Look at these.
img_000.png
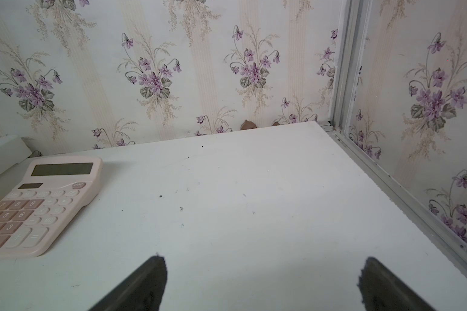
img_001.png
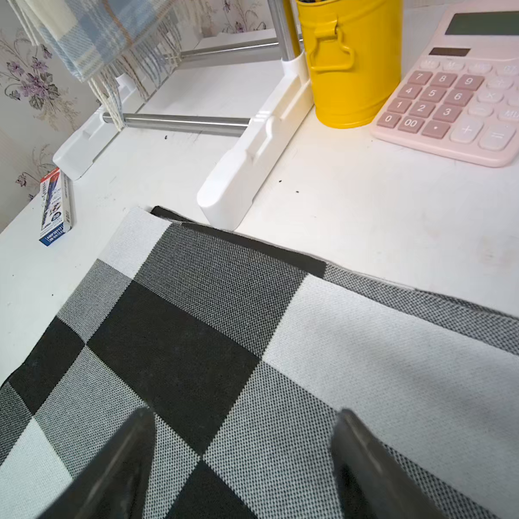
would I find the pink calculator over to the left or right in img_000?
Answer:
Left
